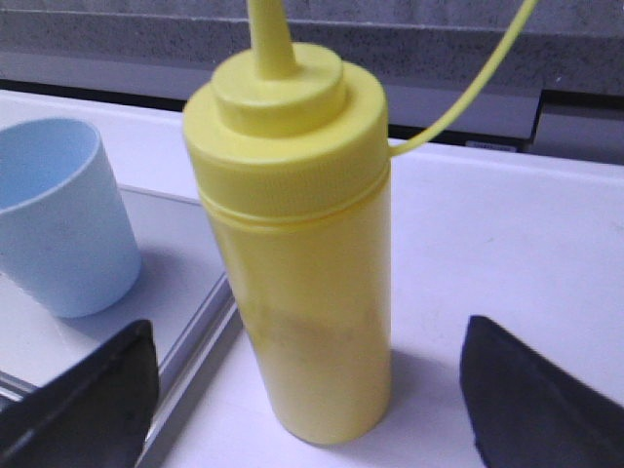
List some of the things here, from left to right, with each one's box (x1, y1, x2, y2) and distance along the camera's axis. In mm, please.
- light blue cup: [0, 118, 141, 317], 214 mm
- gray metal tray: [0, 187, 240, 449], 265 mm
- yellow squeeze bottle: [183, 0, 390, 444], 128 mm

